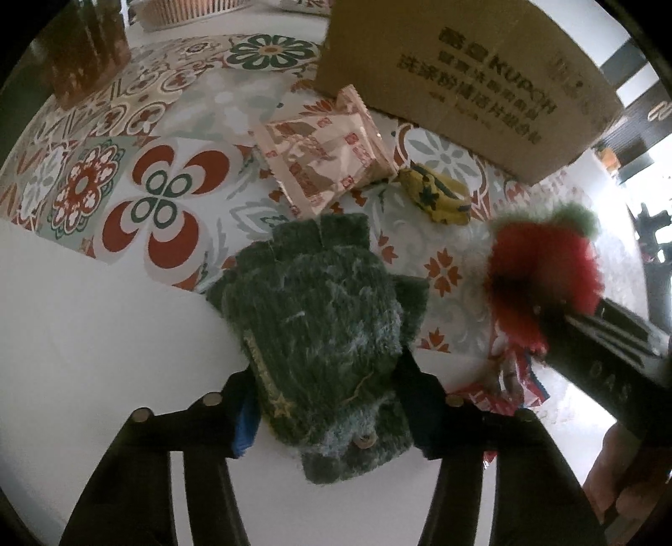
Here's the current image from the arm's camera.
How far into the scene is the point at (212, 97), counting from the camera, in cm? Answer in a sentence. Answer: I'd estimate 15.1 cm.
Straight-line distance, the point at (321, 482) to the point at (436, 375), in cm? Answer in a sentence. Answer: I get 8.9 cm.
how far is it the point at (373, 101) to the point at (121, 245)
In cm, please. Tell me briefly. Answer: Just about 20.3 cm.
